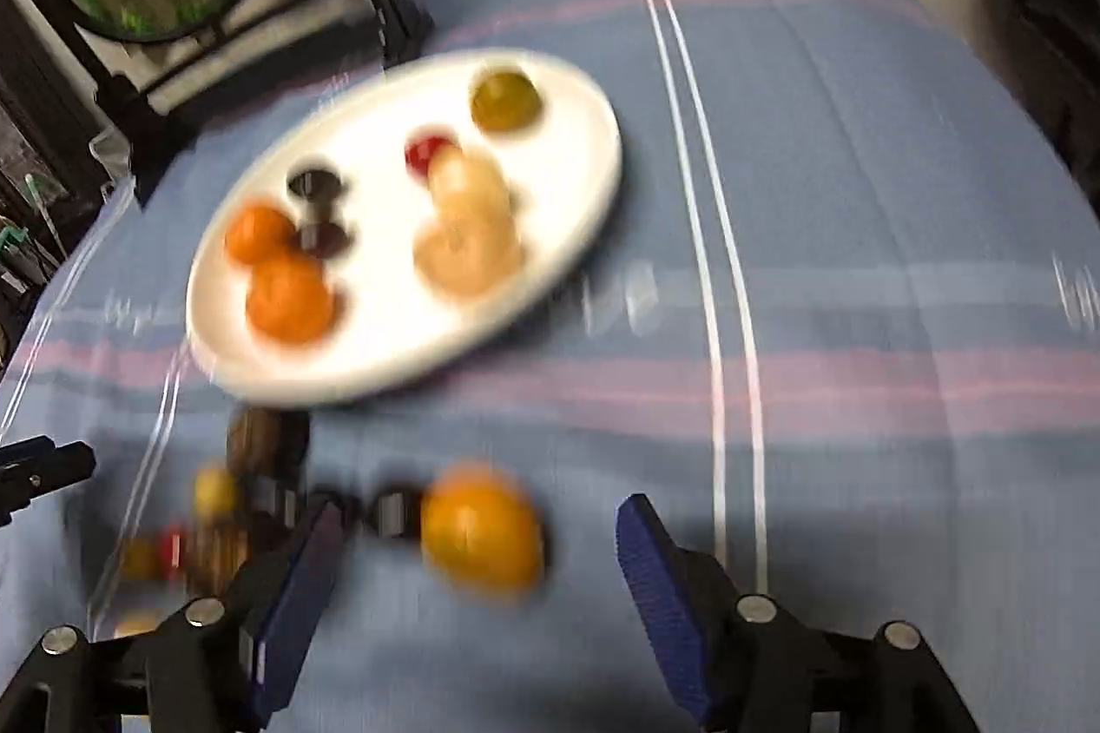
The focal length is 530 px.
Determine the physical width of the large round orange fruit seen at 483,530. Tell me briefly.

Something like 38 mm.

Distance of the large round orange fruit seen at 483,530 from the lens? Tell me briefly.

154 mm, roughly.

